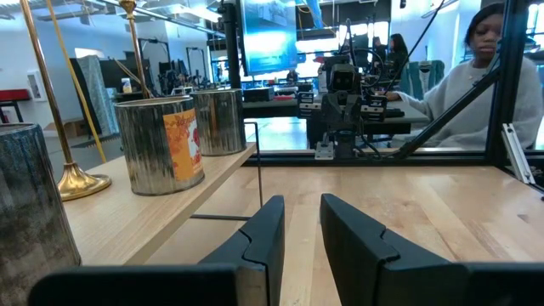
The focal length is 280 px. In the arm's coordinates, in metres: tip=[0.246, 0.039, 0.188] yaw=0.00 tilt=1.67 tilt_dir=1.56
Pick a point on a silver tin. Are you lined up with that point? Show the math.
Silver tin: at (155, 168)
Going straight down, the gripper lands: below the image
Offset right in the image: about -0.125 m
Offset up in the image: about 0.148 m
Image right, in the arm's axes = (cos(yaw), sin(yaw)) = (cos(0.00), sin(0.00)) = (1.000, 0.000)
Image up, in the arm's axes = (-sin(yaw), cos(yaw)) = (0.000, 1.000)
Move = offset right * image right + offset up * image up = -0.125 * (1.000, 0.000) + 0.148 * (0.000, 1.000) = (-0.125, 0.148) m
New position = tip + move = (0.246, 0.039) + (-0.125, 0.148) = (0.121, 0.187) m
Length of the move = sqrt((-0.125)^2 + 0.148^2) = 0.194 m
Lined up (within 0.02 m)? 0.194 >= 0.02, so no
